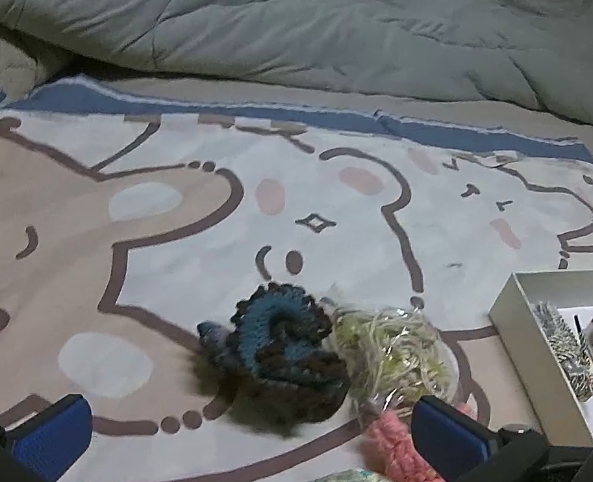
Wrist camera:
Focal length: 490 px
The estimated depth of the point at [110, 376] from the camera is 289 millimetres.
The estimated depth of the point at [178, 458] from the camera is 258 millimetres.
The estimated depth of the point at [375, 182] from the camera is 506 millimetres.
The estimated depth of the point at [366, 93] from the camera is 724 millimetres.
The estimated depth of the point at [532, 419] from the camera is 325 millimetres.
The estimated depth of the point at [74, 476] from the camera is 233 millimetres.
